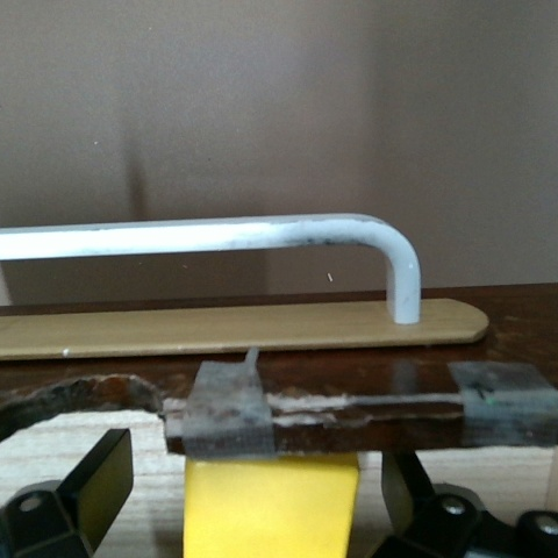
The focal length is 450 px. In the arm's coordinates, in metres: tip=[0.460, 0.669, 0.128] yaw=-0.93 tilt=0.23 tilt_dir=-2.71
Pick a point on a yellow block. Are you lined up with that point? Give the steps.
Yellow block: at (286, 506)
Where the gripper would land: (261, 444)
Gap right in the image ≈ 0.012 m
Gap up in the image ≈ 0.009 m (as if seen from straight overhead; perspective puts the point's pixel below the landing spot)
Image right, in the arm's axes = (cos(yaw), sin(yaw)) = (cos(-0.93), sin(-0.93)) = (0.598, -0.802)
Image up, in the arm's axes = (-sin(yaw), cos(yaw)) = (0.802, 0.598)
Move = gap right × image right + gap up × image up = 0.012 × (0.598, -0.802) + 0.009 × (0.802, 0.598) = (0.014, -0.004) m
New position = tip + move = (0.460, 0.669) + (0.014, -0.004) = (0.474, 0.665) m
Length of the move = √(0.014² + (-0.004)²) = 0.015 m
Lined up (within 0.02 m)? 0.015 < 0.02, so yes
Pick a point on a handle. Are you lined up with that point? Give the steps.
Handle: at (240, 233)
Where the gripper would land: (261, 444)
Gap right in the image ≈ 0.000 m
Gap up in the image ≈ 0.084 m
Image right, in the arm's axes = (cos(yaw), sin(yaw)) = (cos(-0.93), sin(-0.93)) = (0.598, -0.802)
Image up, in the arm's axes = (-sin(yaw), cos(yaw)) = (0.802, 0.598)
Move = gap right × image right + gap up × image up = 0.000 × (0.598, -0.802) + 0.084 × (0.802, 0.598) = (0.067, 0.050) m
New position = tip + move = (0.460, 0.669) + (0.067, 0.050) = (0.527, 0.719) m
Length of the move = √(0.067² + 0.050²) = 0.084 m
Lined up (within 0.02 m)? 0.084 ≥ 0.02, so no
